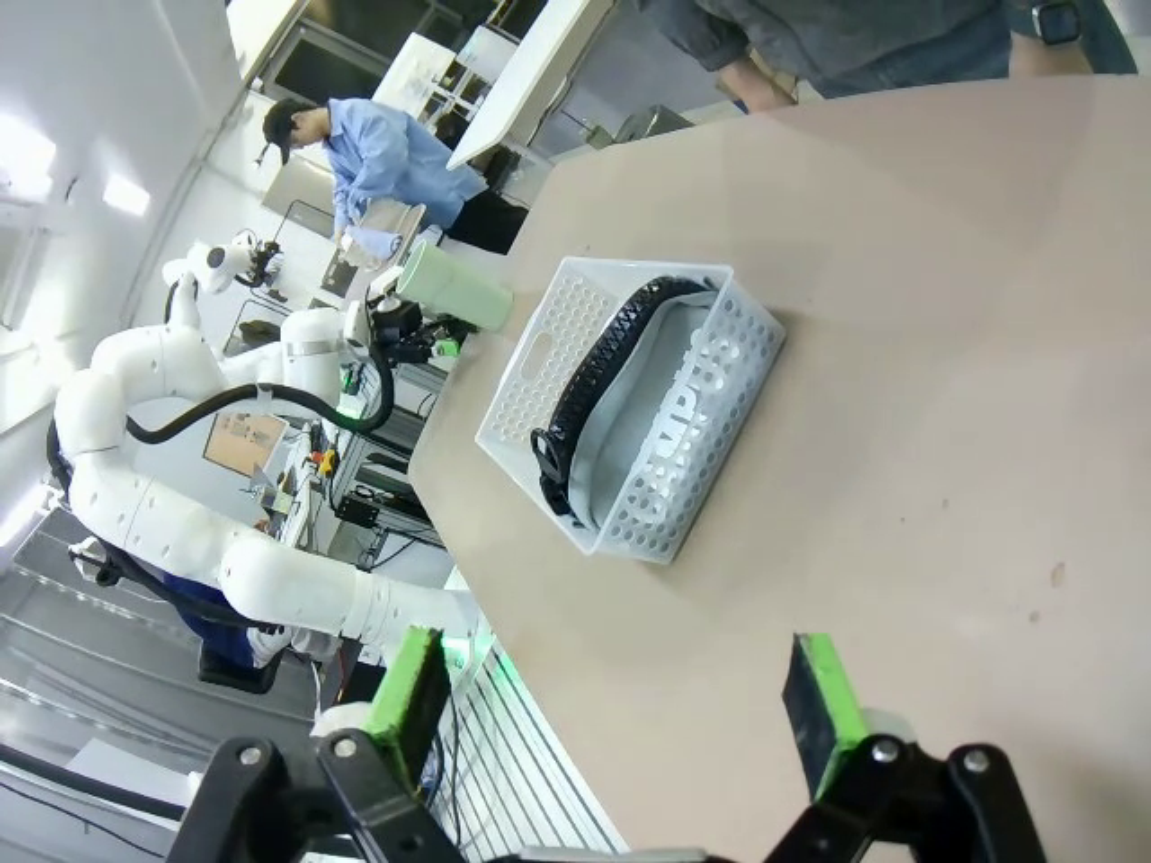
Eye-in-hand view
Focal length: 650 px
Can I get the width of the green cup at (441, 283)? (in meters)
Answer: The green cup at (441, 283): about 0.076 meters.
